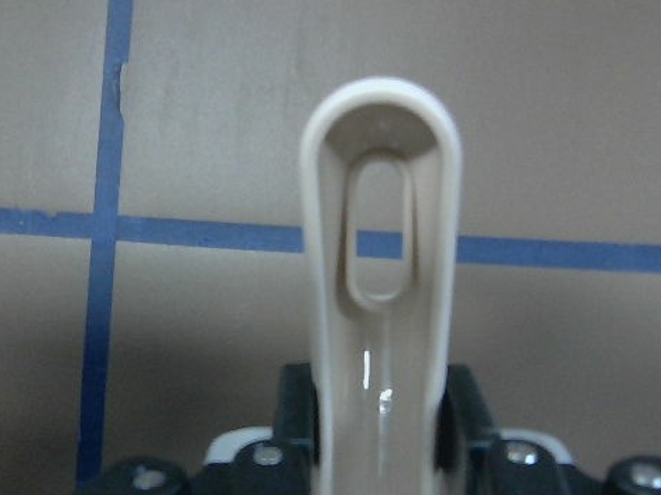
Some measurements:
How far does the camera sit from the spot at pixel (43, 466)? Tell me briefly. Approximately 0.245 meters.
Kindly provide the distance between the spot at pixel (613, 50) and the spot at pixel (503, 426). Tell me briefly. Roughly 0.140 meters.
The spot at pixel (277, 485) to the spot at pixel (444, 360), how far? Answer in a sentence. The distance is about 0.057 meters.
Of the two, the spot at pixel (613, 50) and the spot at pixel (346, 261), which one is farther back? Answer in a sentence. The spot at pixel (613, 50) is further away.
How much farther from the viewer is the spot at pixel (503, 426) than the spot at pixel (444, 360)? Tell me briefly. About 0.081 meters.
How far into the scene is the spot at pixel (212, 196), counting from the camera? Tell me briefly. 0.247 meters from the camera.
